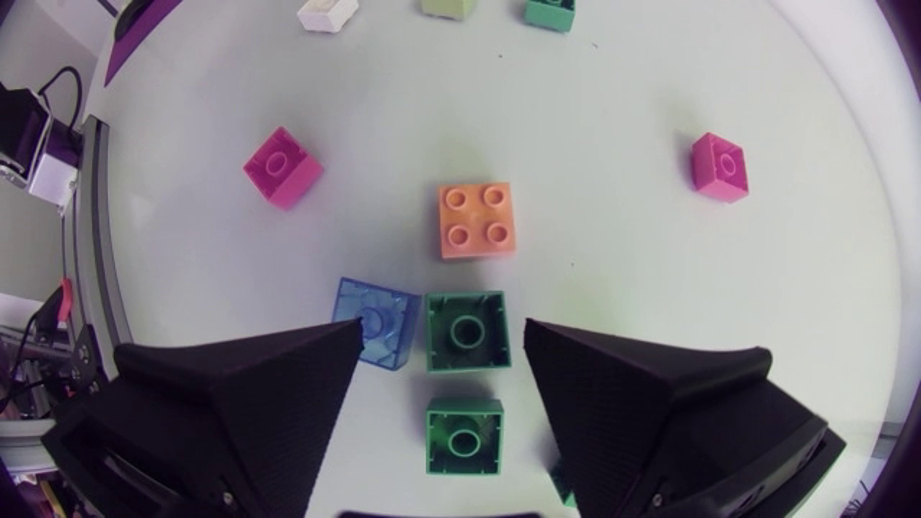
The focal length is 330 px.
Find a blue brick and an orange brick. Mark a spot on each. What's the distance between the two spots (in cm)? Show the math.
Blue brick: at (379, 304), depth ≈ 13.1 cm
Orange brick: at (475, 206), depth ≈ 13.7 cm
Offset across the image ≈ 5.7 cm
Depth offset = 13.7 - 13.1 = 0.6 cm
Distance = sqrt(offset across the image^2 + depth offset^2) = sqrt(5.7^2 + 0.6^2) = 5.7 cm
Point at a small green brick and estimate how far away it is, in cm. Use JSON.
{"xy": [462, 417], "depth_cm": 12.3}
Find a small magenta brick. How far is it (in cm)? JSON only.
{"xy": [282, 170], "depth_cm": 14.4}
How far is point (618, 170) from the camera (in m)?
0.154
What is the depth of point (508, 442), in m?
0.132
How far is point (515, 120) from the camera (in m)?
0.164
